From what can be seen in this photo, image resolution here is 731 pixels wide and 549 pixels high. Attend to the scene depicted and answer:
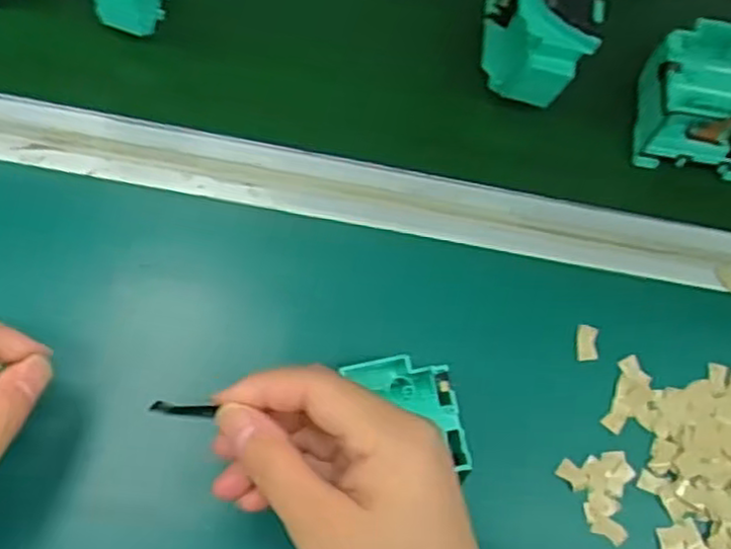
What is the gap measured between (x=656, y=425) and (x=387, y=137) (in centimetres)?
24.7

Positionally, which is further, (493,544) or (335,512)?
(493,544)

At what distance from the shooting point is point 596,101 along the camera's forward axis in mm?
471

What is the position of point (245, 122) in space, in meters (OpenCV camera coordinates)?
(-0.085, -0.106, 0.513)

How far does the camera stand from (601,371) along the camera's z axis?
42.8cm

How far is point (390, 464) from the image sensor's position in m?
0.253

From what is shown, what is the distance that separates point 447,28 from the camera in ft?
1.593

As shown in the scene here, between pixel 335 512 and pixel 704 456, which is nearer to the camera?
pixel 335 512

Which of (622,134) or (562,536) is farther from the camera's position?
(622,134)

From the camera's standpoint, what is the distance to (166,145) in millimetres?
413

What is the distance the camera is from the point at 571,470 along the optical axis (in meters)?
0.414

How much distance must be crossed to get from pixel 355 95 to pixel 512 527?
29.5 centimetres

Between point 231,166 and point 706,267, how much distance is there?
0.282 metres

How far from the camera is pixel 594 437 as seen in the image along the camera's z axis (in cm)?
42.0

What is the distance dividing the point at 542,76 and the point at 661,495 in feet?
0.794

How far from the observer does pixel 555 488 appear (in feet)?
1.348

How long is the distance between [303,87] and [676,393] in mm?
305

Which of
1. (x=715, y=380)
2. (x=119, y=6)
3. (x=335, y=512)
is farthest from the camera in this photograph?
(x=715, y=380)

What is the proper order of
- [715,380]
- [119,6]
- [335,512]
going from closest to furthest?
[335,512], [119,6], [715,380]

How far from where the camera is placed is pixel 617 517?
0.408 meters

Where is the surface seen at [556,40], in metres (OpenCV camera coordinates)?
(0.098, -0.121, 0.401)

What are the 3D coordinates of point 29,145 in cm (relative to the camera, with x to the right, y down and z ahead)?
(-18.7, -7.2, 39.8)

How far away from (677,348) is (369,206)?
196mm
